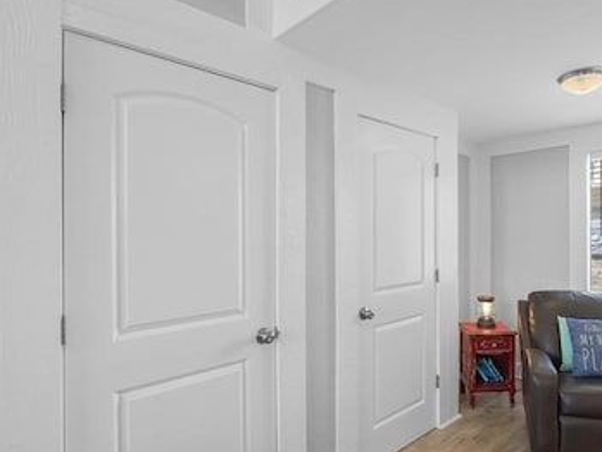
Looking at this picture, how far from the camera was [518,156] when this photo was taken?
344 centimetres

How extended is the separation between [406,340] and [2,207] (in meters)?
1.99

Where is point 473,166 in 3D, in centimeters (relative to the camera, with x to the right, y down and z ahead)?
(168, -57, 369)

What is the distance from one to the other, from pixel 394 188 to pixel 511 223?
1.76 meters

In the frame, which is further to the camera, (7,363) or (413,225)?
(413,225)

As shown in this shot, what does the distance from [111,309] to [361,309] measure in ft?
3.89

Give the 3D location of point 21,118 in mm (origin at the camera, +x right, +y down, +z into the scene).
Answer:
(-785, -310, 1414)

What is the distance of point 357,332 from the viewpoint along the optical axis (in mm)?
2180

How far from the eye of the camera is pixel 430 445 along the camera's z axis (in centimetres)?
239

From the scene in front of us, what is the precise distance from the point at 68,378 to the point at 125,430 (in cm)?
27

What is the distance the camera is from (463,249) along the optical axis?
3636 mm

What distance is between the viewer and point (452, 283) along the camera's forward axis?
8.90ft

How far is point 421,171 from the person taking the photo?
257 cm

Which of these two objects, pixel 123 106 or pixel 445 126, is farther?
pixel 445 126

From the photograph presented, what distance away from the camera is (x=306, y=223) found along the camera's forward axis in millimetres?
2005

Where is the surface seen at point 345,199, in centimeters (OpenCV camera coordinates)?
(26, -14, 214)

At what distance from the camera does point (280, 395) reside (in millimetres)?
1860

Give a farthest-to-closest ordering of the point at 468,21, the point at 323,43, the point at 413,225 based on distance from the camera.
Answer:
the point at 413,225
the point at 323,43
the point at 468,21

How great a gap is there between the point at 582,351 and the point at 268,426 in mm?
1890

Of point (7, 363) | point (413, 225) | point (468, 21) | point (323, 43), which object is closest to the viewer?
point (7, 363)

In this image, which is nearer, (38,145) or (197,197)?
(38,145)

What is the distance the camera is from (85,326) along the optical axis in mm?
1493

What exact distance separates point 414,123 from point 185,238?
1.59 m
